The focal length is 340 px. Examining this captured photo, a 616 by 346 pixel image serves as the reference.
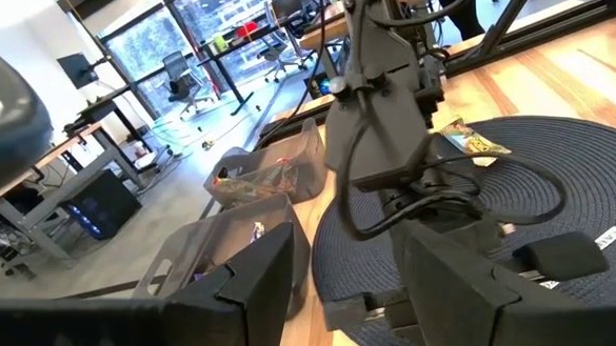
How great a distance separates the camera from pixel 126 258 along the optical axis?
2634mm

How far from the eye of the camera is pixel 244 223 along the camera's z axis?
1.563ft

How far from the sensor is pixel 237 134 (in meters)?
3.746

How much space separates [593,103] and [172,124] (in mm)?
5402

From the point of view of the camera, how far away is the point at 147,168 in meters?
4.122

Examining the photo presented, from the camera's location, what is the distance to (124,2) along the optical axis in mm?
4609

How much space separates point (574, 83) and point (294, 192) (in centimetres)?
44.7

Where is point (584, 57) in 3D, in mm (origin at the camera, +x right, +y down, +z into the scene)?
(437, -183, 523)

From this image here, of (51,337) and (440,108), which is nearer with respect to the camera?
(51,337)

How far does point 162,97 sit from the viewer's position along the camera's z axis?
5133 mm

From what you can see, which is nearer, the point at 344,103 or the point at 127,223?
the point at 344,103

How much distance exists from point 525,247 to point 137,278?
2.542m

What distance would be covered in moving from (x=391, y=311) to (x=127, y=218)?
3577 mm

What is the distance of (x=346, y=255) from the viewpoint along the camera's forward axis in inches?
16.25

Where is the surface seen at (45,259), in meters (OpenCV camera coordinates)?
(-2.597, 0.856, 3.405)

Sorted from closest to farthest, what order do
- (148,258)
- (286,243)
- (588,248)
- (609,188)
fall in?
(286,243) < (588,248) < (609,188) < (148,258)

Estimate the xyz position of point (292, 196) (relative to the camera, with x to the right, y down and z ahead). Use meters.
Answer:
(-0.026, 0.038, 0.557)

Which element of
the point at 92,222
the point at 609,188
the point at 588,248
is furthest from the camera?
the point at 92,222

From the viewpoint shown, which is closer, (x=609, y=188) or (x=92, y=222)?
(x=609, y=188)

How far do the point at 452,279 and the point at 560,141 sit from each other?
1.419 ft

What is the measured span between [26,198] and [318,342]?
394.8cm

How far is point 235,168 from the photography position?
67.9 cm

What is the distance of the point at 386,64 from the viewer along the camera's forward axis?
0.228 m
